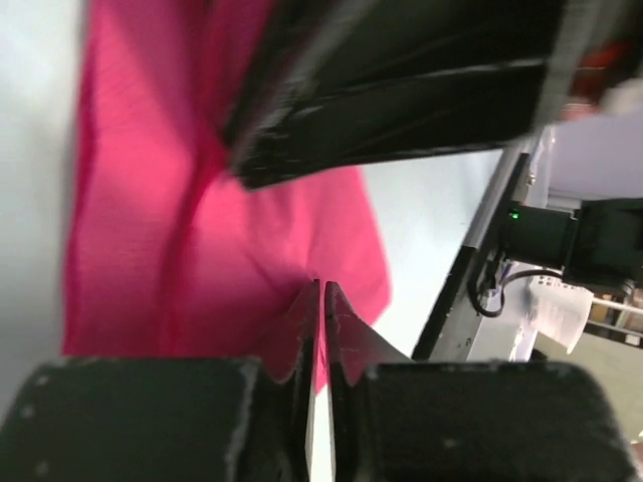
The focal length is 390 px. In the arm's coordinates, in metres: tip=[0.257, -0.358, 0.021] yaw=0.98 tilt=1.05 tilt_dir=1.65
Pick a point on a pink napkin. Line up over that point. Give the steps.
Pink napkin: pixel (188, 263)
Going straight down, the gripper lands at: (305, 286)
Error right in the image ≈ -0.047 m
Error up in the image ≈ 0.024 m
Image right, in the arm's axes = (cos(yaw), sin(yaw)) = (cos(0.98), sin(0.98)) = (0.557, 0.830)
Image up, in the arm's axes = (-sin(yaw), cos(yaw)) = (-0.830, 0.557)
Move = error right * image right + error up * image up = -0.047 * (0.557, 0.830) + 0.024 * (-0.830, 0.557) = (-0.046, -0.026) m
Target = tip + move = (0.257, -0.358) + (-0.046, -0.026) = (0.211, -0.384) m
Length of the move = sqrt((-0.046)^2 + (-0.026)^2) = 0.053 m
Lined up before the move (within 0.02 m)? 0.053 >= 0.02, so no
